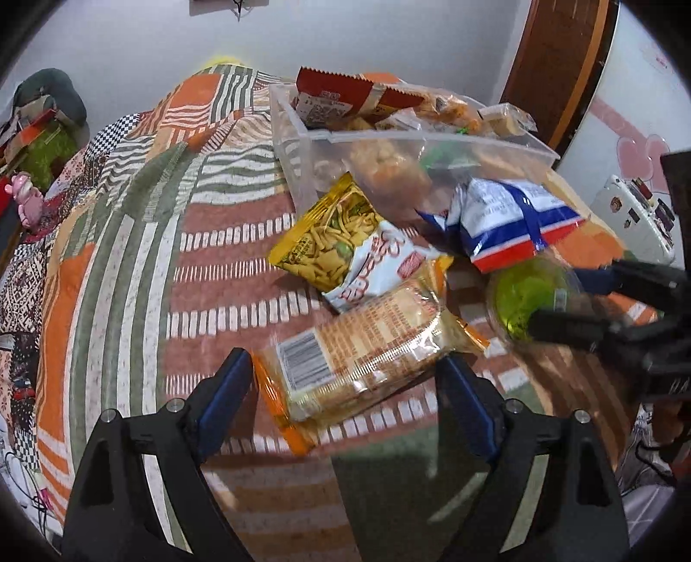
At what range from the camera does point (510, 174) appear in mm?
183

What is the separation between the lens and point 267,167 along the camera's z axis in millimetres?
239

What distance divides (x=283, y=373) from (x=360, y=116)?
0.184 metres

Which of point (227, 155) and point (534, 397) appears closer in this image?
point (534, 397)

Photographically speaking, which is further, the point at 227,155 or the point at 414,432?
the point at 227,155

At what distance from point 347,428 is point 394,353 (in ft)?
0.149

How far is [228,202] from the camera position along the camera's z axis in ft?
0.670

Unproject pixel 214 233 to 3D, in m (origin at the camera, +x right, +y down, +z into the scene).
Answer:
(-0.101, -0.035, 0.183)

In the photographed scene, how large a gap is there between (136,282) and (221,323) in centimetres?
8.2

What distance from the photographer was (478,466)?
88 mm

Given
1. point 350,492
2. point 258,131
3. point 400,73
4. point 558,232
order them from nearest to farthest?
point 350,492 → point 558,232 → point 258,131 → point 400,73

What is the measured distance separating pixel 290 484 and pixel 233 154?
0.296 m

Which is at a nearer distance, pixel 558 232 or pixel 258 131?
pixel 558 232

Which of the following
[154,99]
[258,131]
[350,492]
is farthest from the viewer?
[154,99]

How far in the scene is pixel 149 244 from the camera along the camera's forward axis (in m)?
0.167

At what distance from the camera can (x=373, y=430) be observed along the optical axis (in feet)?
0.354

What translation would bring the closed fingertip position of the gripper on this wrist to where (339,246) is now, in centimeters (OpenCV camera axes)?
(-0.3, -5.2, 0.5)

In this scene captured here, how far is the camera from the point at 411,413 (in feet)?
0.356

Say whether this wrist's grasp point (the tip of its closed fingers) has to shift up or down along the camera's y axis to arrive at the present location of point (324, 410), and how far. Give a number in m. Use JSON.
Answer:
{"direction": "down", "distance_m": 0.018}

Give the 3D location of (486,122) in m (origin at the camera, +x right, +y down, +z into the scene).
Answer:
(0.146, -0.163, 0.212)

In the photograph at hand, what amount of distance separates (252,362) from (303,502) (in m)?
0.073

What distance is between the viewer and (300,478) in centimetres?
9.7

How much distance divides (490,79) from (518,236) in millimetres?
2416

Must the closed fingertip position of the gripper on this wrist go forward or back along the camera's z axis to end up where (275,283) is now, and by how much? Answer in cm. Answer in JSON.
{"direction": "forward", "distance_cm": 3.0}

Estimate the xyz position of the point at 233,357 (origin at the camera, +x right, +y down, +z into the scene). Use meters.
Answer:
(-0.046, 0.032, 0.099)

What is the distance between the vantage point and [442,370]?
0.101m

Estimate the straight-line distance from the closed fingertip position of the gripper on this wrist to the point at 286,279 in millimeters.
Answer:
59
